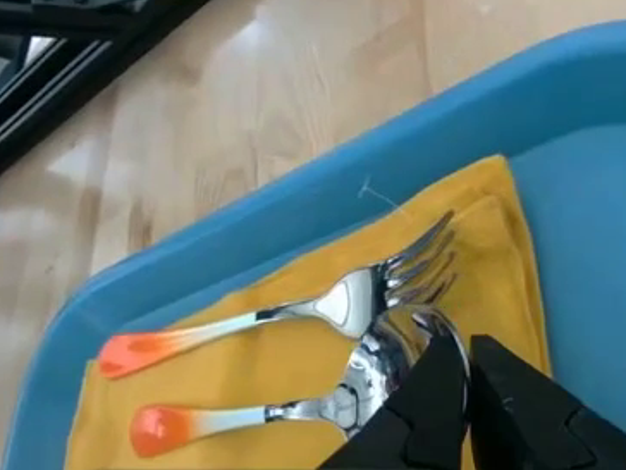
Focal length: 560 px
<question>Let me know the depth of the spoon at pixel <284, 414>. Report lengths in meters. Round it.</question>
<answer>0.19</answer>
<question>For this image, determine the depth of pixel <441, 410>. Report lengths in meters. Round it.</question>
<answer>0.07</answer>
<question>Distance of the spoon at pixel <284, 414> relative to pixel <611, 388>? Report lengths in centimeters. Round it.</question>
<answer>11</answer>
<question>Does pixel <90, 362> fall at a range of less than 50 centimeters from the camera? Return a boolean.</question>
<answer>true</answer>
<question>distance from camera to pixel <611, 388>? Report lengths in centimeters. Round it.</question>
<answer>13</answer>
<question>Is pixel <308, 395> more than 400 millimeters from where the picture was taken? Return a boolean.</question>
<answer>false</answer>
